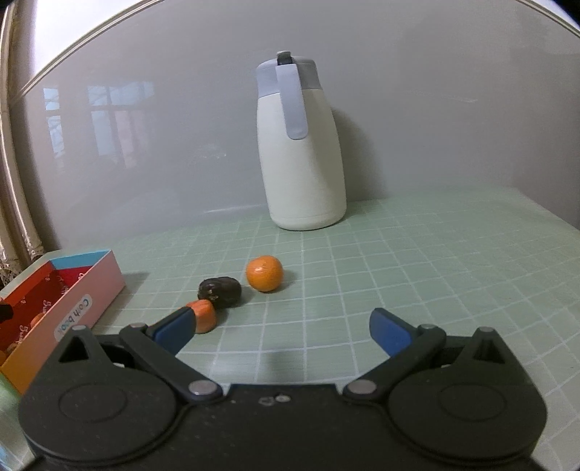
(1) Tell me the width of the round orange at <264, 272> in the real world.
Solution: About 0.037 metres.
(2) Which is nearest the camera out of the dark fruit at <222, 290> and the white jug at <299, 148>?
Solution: I'd say the dark fruit.
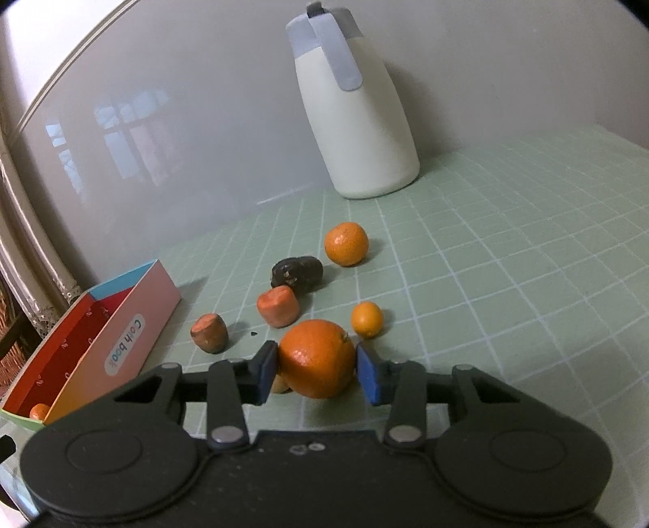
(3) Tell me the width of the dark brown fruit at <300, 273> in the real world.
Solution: About 0.041 metres.
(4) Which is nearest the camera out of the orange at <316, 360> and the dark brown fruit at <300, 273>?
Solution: I'd say the orange.
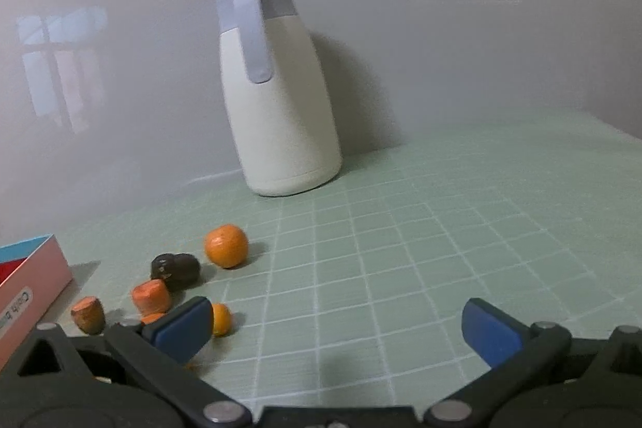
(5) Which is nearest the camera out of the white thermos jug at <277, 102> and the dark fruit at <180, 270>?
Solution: I'd say the dark fruit.
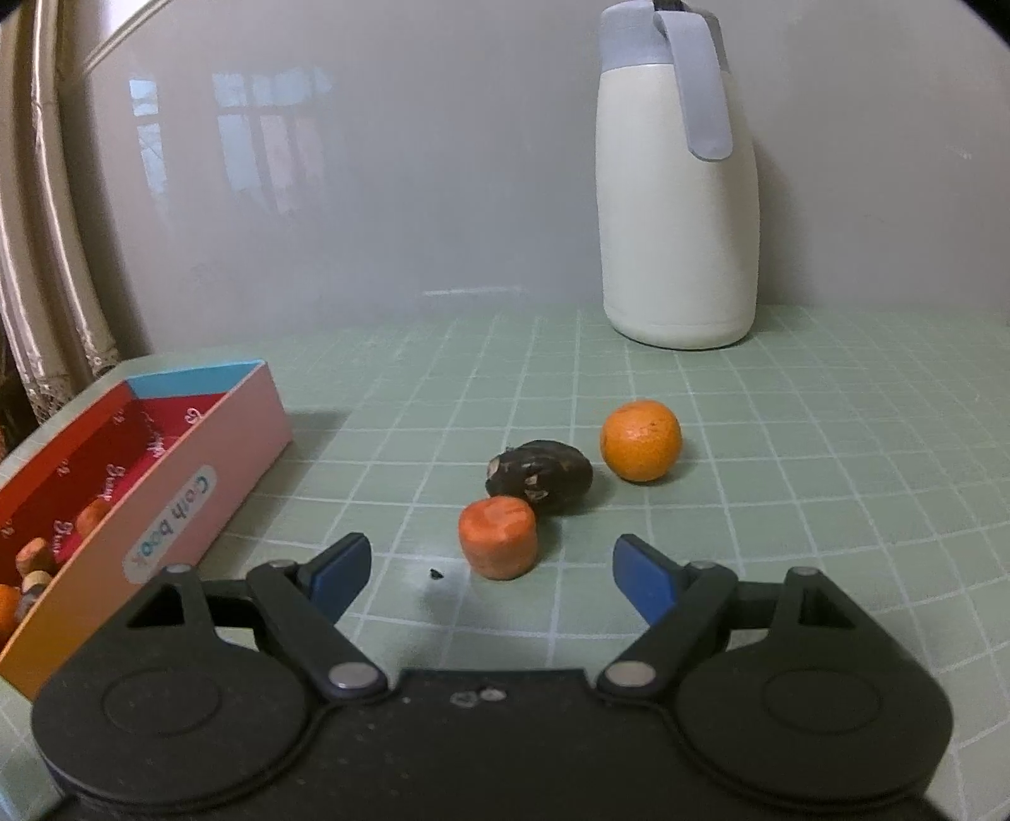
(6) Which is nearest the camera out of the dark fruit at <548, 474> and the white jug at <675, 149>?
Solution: I'd say the dark fruit.
